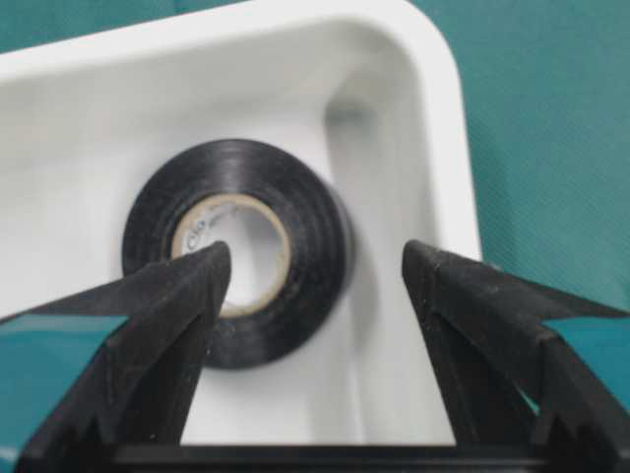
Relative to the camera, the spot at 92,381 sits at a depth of 9.3 cm.
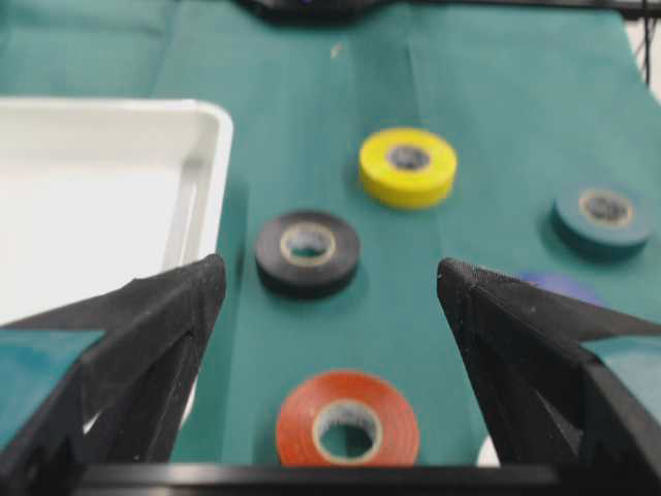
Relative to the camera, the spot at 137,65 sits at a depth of 63.1 cm.
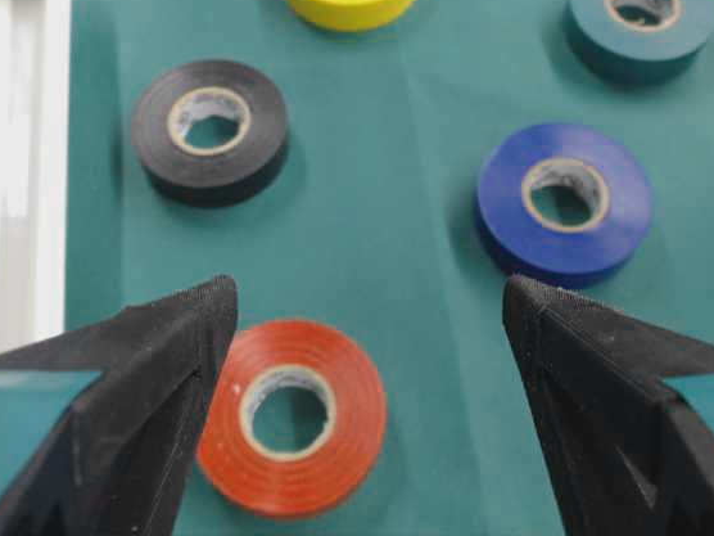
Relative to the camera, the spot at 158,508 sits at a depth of 12.7 cm.
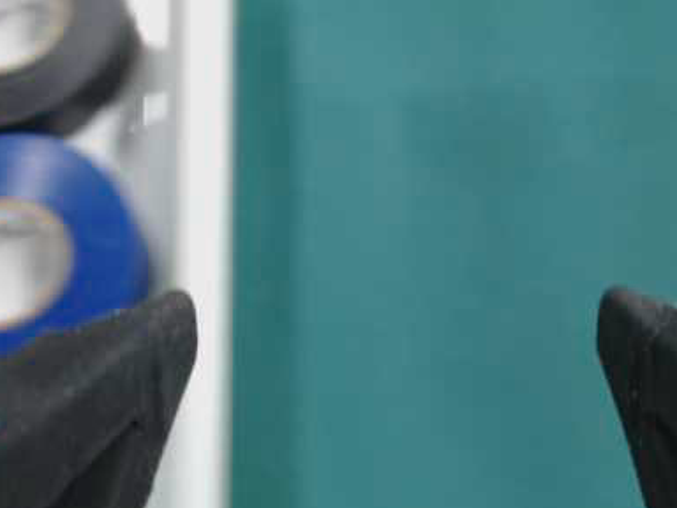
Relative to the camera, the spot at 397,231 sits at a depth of 31.6 cm.
